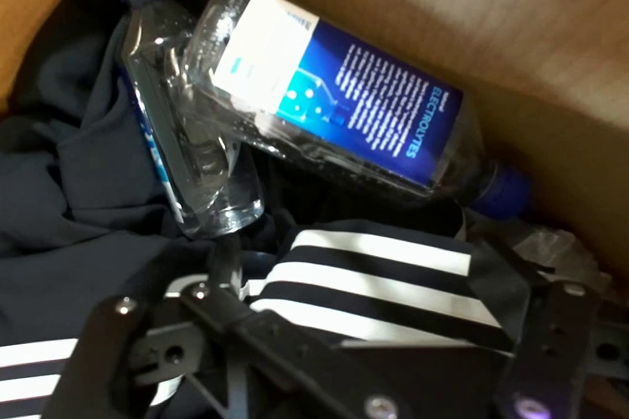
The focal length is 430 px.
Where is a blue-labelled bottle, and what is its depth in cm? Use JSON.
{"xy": [346, 112], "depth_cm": 18.4}
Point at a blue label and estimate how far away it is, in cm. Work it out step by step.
Position in the image: (370, 103)
Opposite edges: (298, 67), (447, 141)
Span in the image = sqrt((447 - 298)**2 + (141 - 67)**2) = 166 px
Actual span ~ 7.2 cm
Depth = focal length * actual span / span in the image = 430 * 7.2 / 166 = 18.7 cm
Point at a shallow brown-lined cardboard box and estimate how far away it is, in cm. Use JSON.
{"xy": [546, 57], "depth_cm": 14.7}
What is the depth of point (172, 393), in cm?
23.2
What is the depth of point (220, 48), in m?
0.186
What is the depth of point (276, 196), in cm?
25.1
